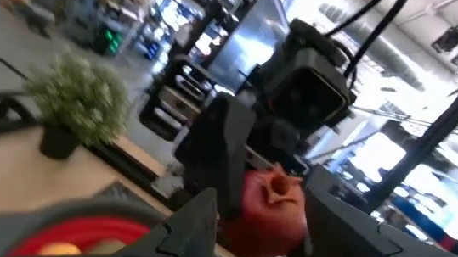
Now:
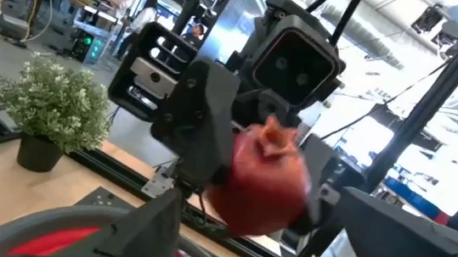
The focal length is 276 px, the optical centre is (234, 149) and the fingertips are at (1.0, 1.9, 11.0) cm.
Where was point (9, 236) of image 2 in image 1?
[44, 218]
